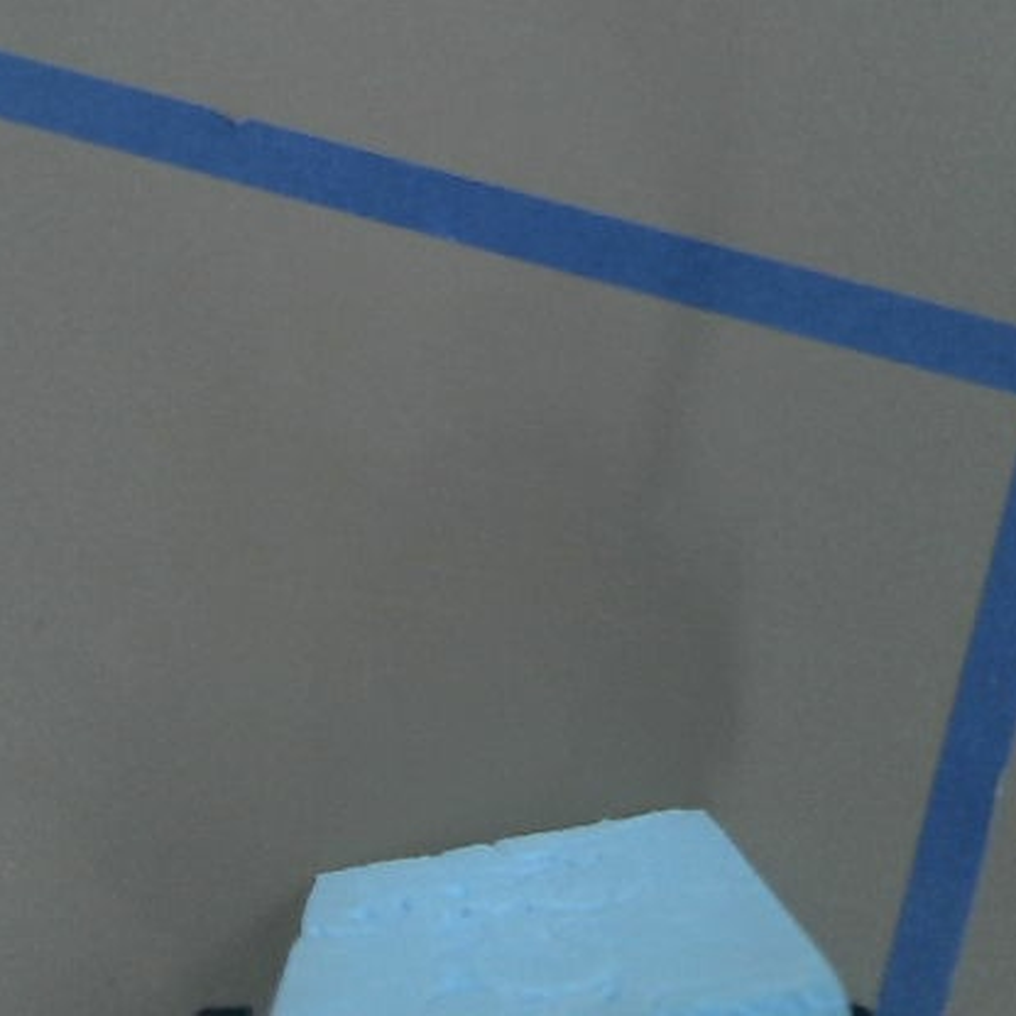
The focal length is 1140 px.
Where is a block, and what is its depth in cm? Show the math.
Position in the image: (637, 916)
Edge pixels: (304, 913), (787, 913)
Apparent size = 787 - 304 = 483 px
Physical size ~ 6.4 cm
Depth = focal length * physical size / apparent size = 1140 * 6.4 / 483 = 15.1 cm
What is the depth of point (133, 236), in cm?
17.6
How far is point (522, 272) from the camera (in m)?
0.175
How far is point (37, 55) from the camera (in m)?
0.177
